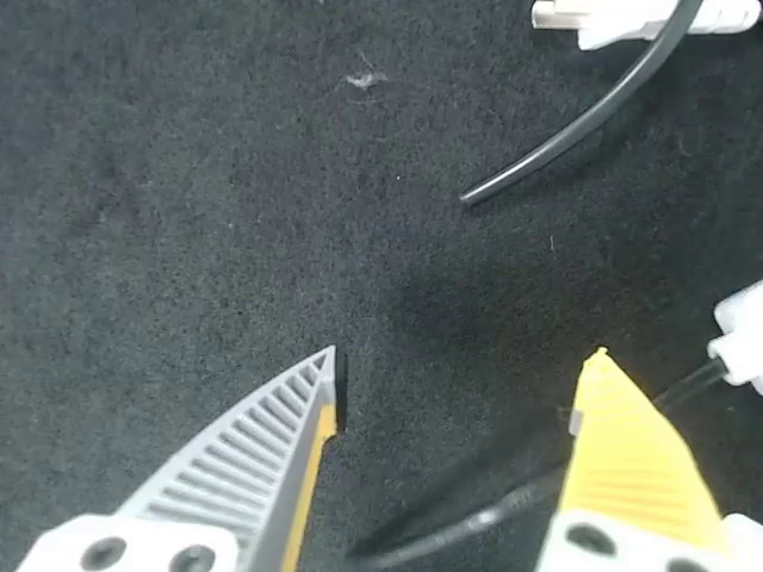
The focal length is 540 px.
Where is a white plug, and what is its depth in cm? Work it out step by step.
Pixel: (740, 312)
Edges: (734, 294), (734, 384)
Size in pixels = 384 - 294 = 90 px
Real size ~ 2.3 cm
Depth = focal length * real size / size in pixels = 540 * 2.3 / 90 = 13.8 cm
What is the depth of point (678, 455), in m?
0.095
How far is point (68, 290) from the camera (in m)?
0.154
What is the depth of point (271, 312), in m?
0.153
